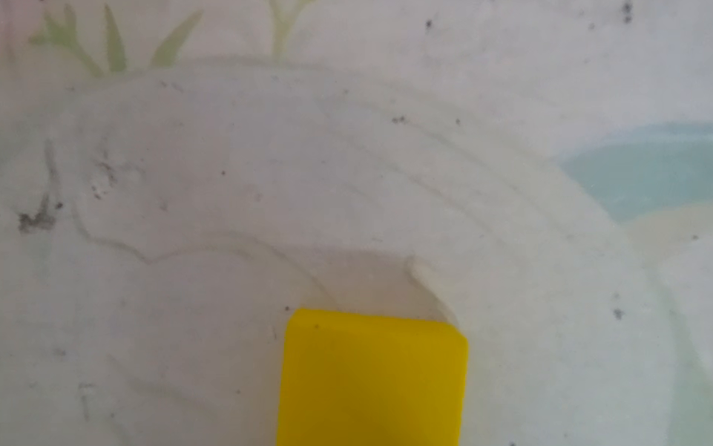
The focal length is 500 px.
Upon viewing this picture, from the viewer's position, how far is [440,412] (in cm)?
8.0

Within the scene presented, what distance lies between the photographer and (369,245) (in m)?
0.10

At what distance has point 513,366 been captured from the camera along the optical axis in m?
0.09

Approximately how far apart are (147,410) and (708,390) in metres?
0.11

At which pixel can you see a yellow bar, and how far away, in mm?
(364, 430), 80 mm

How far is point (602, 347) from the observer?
94mm

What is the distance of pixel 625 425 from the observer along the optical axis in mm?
94

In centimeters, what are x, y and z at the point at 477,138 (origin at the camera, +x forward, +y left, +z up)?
(9.5, -2.2, 1.5)

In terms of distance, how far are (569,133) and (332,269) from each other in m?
0.05

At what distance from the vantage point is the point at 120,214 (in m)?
0.10

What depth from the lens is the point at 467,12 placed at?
0.10 meters

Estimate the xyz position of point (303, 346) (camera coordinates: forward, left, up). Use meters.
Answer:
(0.081, 0.009, -0.019)

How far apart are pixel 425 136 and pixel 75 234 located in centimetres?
6.9

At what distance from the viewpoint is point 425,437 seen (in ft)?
0.26
